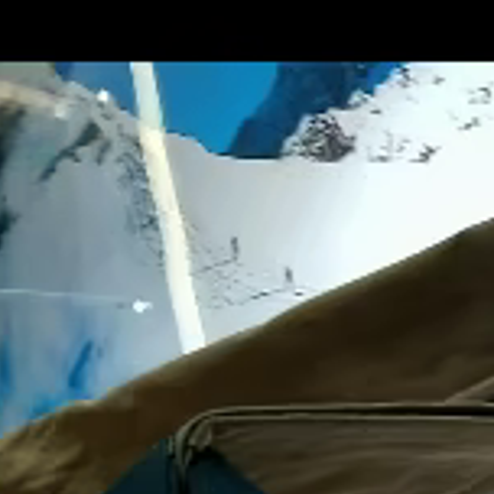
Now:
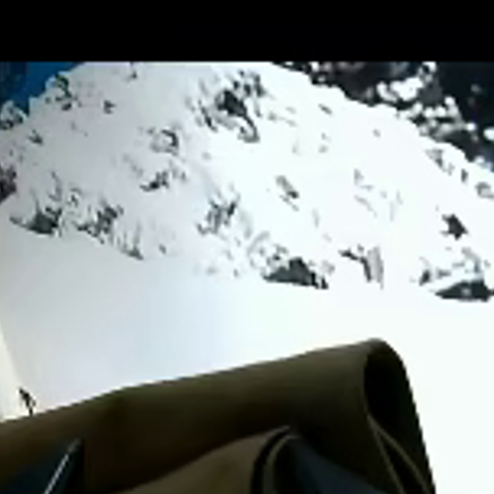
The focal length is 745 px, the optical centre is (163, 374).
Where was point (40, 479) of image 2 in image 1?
on the gripper
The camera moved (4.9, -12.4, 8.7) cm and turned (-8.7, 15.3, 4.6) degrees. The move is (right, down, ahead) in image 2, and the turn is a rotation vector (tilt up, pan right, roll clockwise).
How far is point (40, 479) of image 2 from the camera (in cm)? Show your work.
Same point in image 1: it moves with the camera, so can't triangulate
Depth by eye ≈ 14.2 cm
